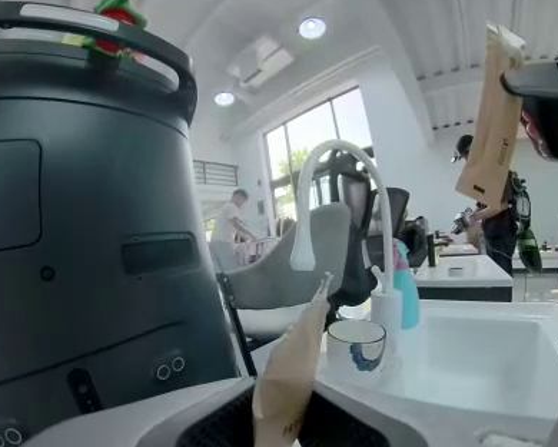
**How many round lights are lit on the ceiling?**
There are two round lights lit on the ceiling.

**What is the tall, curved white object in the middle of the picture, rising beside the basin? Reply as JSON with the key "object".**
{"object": "faucet"}

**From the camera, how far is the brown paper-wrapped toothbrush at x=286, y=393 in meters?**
0.073 meters.

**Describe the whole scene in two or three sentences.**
A bright, white room with a large window is seen from beside a white sink with a curved white faucet and a cup next to it. Brown paper packages are in view at the bottom centre and the upper right, and a large dark grey machine-like body fills the left side. Chairs, work surfaces and people can be seen in the background.

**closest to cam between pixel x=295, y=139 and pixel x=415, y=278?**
Pixel x=415, y=278.

